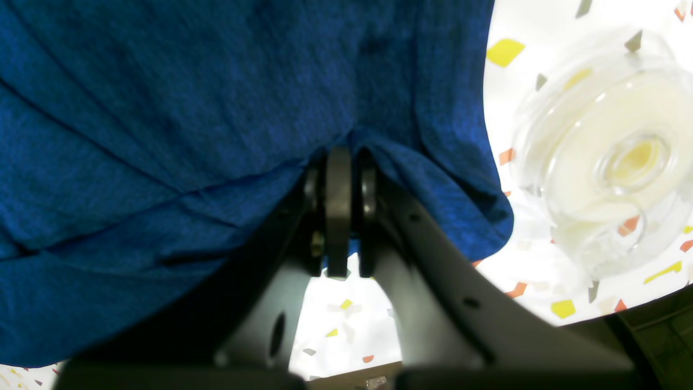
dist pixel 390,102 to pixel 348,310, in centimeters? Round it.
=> Roughly 13 centimeters.
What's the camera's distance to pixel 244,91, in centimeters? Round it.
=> I'd estimate 12 centimeters.
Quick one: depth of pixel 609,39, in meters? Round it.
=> Estimated at 0.11 meters.
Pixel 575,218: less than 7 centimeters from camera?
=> No
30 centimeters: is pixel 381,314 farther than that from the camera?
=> No
